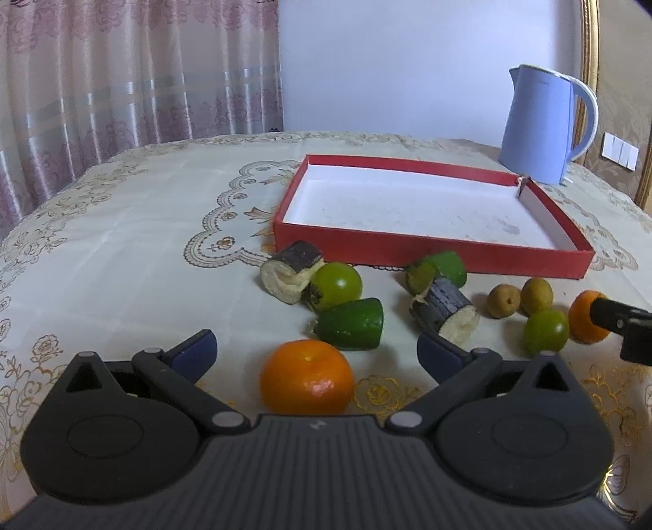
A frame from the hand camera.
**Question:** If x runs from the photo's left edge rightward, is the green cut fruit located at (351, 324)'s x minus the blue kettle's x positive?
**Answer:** no

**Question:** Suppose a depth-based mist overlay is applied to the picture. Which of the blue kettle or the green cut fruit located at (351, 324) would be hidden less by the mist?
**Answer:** the green cut fruit

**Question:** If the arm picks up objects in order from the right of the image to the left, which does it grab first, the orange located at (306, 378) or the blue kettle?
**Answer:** the blue kettle

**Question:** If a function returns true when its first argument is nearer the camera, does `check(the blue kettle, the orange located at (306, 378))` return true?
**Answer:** no

